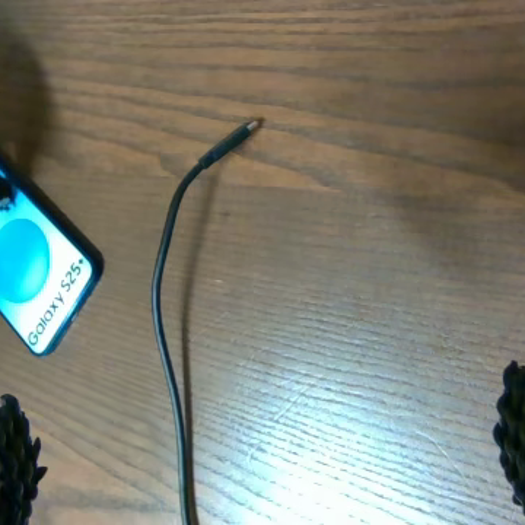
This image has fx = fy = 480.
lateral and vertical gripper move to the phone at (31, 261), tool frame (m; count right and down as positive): [-0.139, 0.053]
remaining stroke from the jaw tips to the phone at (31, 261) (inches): 7.8
